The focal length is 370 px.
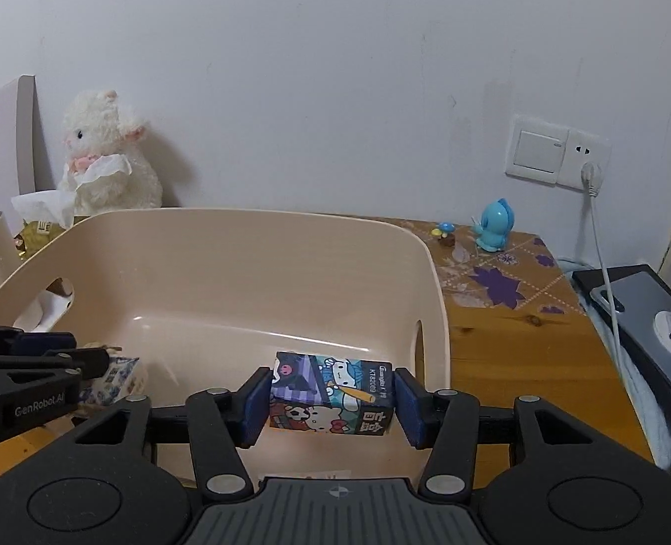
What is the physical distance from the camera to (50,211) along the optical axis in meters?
0.36

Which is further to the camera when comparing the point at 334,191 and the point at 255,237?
the point at 334,191

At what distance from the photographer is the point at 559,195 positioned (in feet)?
1.60

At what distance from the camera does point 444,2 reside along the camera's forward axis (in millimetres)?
364

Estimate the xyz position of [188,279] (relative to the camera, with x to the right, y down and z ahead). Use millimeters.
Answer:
(-131, 6, 313)

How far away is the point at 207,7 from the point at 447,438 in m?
0.54

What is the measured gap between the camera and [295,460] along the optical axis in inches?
8.96

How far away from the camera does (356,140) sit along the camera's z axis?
19.16 inches

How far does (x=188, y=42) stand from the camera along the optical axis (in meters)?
0.42

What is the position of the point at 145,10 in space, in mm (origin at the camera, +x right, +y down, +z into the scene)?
(-273, -382, 383)

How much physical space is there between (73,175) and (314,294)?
15.37 inches

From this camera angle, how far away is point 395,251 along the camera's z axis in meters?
0.26

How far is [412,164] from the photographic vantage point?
497 millimetres

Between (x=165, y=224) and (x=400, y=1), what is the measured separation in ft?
1.26

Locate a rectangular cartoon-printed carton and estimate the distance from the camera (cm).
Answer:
(333, 399), 12.4 cm

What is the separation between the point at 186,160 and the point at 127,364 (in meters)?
0.39

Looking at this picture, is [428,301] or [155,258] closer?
[428,301]

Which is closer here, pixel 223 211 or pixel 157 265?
pixel 223 211
